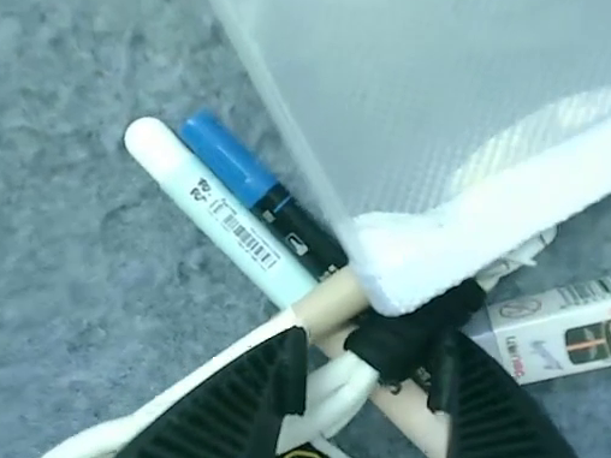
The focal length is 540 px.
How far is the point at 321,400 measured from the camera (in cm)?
12.5

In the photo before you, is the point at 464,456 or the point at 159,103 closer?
the point at 464,456

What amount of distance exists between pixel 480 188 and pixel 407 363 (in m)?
0.044

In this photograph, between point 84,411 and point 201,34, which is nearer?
point 201,34

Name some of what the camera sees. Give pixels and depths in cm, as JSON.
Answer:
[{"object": "labelled tube", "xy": [599, 315], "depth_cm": 11.7}, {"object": "white pen", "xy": [203, 200], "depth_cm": 13.3}, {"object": "blue pen", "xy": [243, 183], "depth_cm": 13.1}]

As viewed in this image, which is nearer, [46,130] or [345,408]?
[345,408]

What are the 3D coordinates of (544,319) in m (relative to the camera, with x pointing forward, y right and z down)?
(0.120, 0.054, 0.021)

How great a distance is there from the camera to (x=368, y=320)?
5.03 inches

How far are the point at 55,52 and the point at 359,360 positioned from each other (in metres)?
0.105

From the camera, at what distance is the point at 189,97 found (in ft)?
0.447

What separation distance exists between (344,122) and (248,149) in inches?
0.96

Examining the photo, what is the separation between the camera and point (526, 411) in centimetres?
9.4

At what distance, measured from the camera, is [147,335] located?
0.159 m

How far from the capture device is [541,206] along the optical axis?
111 millimetres

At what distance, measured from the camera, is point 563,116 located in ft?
0.395

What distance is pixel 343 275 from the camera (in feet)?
0.416

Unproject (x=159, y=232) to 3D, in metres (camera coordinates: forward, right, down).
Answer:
(0.149, -0.039, 0.001)

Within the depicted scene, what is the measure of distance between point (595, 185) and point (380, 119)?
0.050 m
